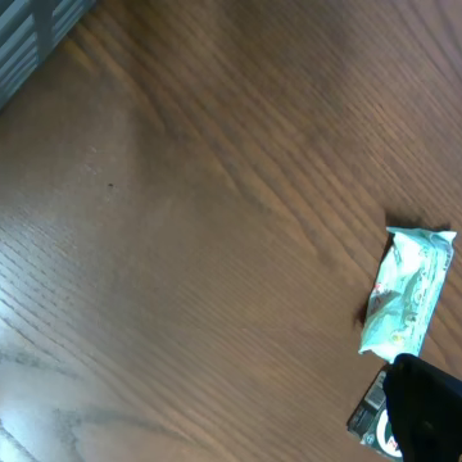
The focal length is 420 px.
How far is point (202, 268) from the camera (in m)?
0.32
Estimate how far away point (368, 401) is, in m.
0.37
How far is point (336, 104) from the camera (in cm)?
32.9
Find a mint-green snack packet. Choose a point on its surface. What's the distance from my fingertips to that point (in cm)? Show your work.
Where the fingertips would meet: at (177, 379), depth ≈ 9.5 cm
Mint-green snack packet: at (416, 262), depth ≈ 33.2 cm
Forward = object depth - fingertip depth = 33.2 - 9.5 = 23.7 cm
Right of the fingertips ≈ 18.9 cm
Down from the fingertips ≈ -0.9 cm
Distance = √(forward² + right² + down²) = √(23.7² + 18.9² + (-0.9)²) = 30.3 cm
